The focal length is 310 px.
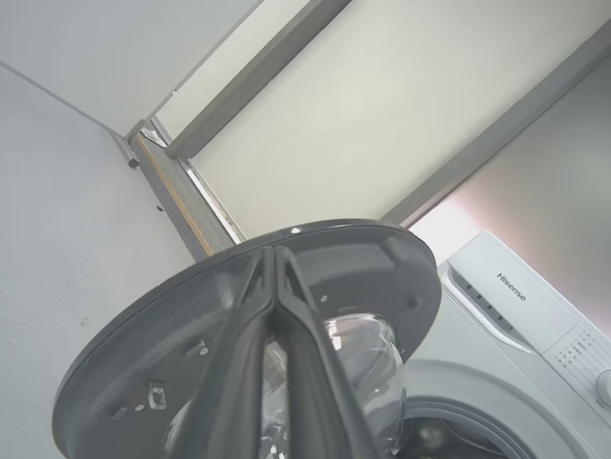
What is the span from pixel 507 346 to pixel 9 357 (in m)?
0.935

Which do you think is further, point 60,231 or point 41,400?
point 60,231

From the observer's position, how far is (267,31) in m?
1.792

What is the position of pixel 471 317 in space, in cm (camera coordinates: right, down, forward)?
(28.5, 15.3, 56.4)

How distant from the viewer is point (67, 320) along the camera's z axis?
2.449 feet

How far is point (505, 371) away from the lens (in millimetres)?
524

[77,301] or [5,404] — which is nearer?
[5,404]

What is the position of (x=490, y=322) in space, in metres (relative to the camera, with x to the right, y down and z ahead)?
(0.312, 0.158, 0.554)

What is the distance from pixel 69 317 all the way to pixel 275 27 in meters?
1.805

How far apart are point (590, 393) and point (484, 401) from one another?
0.155 metres

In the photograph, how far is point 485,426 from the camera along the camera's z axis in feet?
1.614

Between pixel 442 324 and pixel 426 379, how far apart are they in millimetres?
95

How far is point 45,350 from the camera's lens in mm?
652

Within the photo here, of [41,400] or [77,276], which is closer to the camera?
[41,400]

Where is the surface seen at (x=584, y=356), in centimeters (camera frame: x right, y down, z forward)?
(43.6, 19.9, 50.7)

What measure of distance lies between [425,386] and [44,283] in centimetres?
90.2

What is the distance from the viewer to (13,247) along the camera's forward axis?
0.719 meters

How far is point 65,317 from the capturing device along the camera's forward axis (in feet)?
2.451

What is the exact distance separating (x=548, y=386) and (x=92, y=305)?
1.044m

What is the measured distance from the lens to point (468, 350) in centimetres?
54.6

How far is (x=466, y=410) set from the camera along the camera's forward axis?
1.651ft
